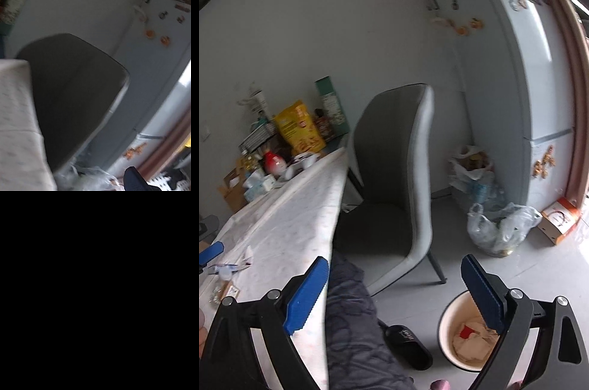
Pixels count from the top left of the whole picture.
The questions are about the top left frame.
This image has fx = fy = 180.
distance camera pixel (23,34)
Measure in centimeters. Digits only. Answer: 91
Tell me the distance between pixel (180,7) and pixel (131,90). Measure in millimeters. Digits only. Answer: 649
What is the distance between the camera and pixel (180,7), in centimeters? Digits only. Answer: 91
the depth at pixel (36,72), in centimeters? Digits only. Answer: 67
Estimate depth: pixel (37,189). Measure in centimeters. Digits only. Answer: 21
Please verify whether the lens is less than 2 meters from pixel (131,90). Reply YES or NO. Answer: YES
